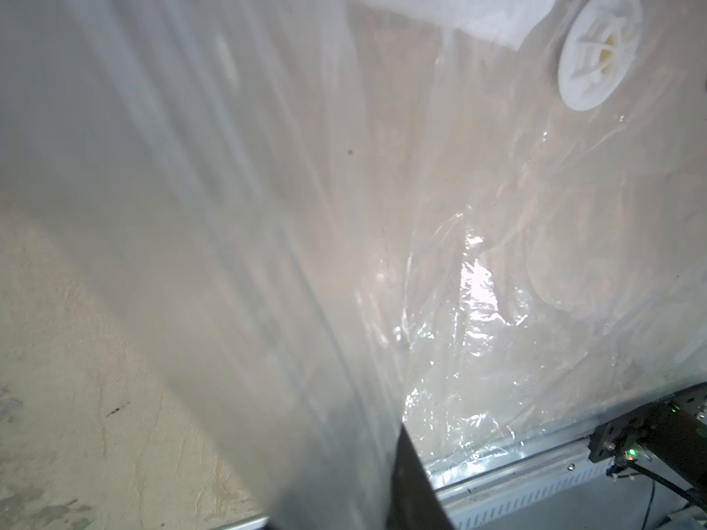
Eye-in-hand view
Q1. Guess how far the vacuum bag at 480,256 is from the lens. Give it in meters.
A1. 0.196 meters.

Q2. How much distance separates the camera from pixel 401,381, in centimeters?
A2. 21.9 centimeters.

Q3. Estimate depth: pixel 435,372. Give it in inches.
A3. 8.9 inches.

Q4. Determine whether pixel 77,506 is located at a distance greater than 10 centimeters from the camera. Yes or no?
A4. Yes.

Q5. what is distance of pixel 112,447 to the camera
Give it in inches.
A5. 7.0 inches.

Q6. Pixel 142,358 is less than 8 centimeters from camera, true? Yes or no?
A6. No.

